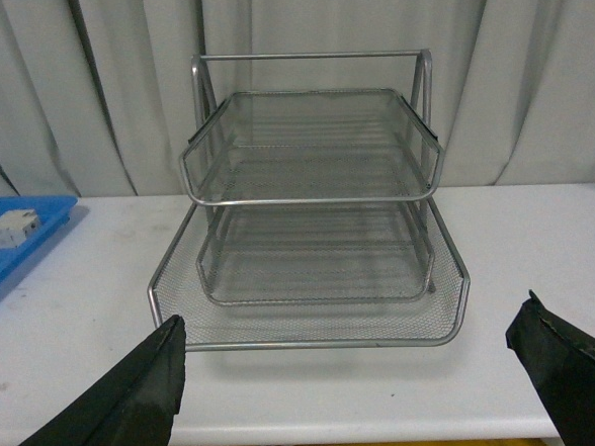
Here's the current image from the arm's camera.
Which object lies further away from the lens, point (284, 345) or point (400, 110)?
point (400, 110)
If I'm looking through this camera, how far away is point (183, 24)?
0.581 m
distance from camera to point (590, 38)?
0.589 m
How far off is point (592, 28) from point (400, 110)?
0.307 m
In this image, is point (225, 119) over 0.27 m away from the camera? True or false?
true
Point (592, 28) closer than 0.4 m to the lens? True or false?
false
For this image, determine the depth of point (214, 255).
0.531 m
